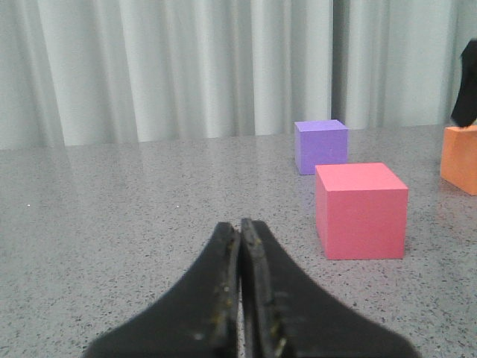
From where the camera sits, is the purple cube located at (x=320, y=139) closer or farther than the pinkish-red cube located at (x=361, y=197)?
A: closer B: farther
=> B
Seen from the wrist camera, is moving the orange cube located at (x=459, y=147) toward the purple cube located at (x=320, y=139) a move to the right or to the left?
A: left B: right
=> A
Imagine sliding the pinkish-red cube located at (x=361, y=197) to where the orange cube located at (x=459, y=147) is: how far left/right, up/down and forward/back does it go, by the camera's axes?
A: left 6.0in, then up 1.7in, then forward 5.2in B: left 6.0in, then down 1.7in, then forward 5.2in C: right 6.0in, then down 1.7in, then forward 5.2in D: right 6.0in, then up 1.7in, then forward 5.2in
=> D
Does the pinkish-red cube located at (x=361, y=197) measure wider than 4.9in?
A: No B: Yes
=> A
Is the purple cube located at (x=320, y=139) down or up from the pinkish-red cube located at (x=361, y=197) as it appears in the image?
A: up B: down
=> A
